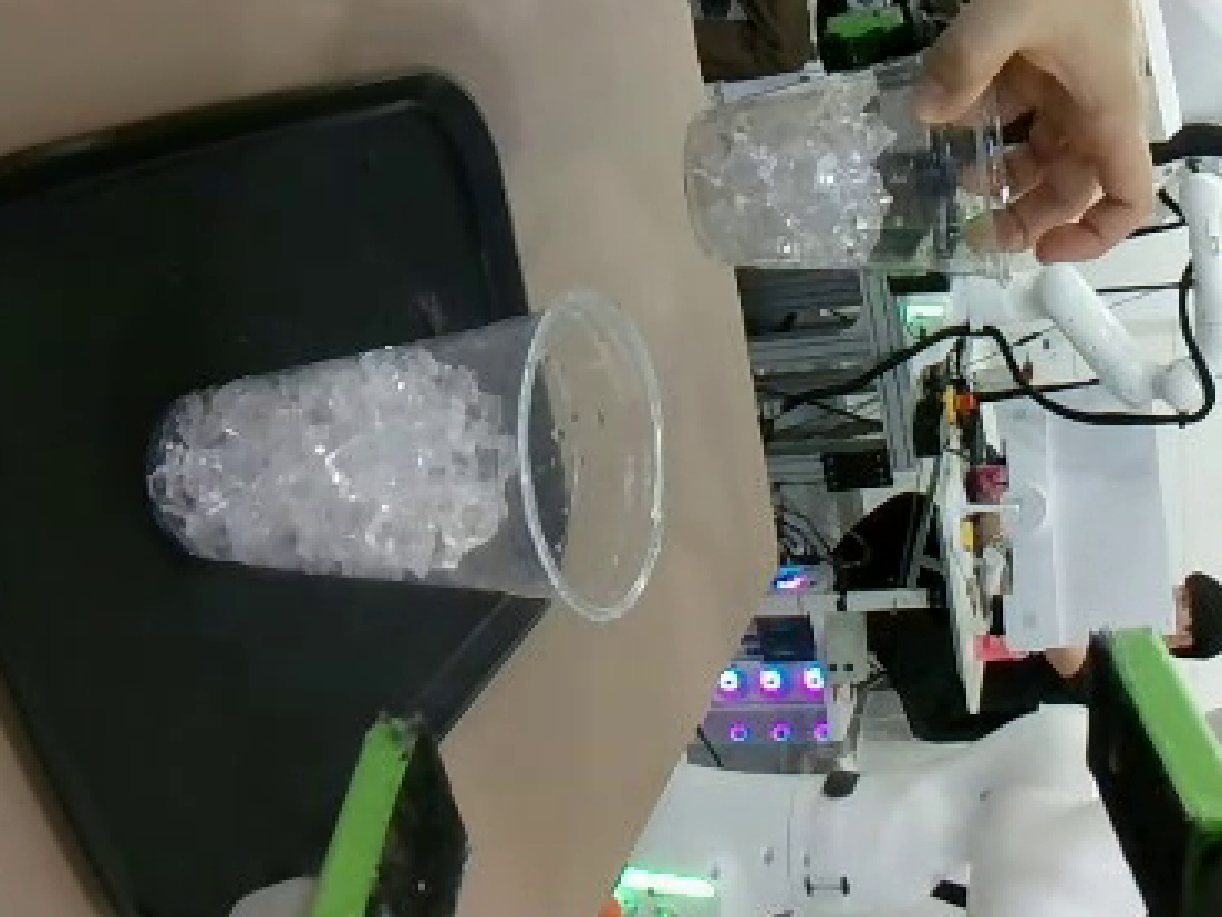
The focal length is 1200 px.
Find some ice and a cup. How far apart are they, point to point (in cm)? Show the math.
Ice: pixel (370, 463), depth ≈ 30.9 cm
Cup: pixel (486, 456), depth ≈ 29.4 cm
Difference in the image plane ≈ 3.6 cm
Depth difference = 30.9 - 29.4 = 1.5 cm
Straight-line distance = sqrt(difference in the image plane^2 + depth difference^2) = sqrt(3.6^2 + 1.5^2) = 3.9 cm
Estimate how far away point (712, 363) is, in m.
0.900
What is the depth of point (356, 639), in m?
0.452
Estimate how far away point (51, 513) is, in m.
0.308
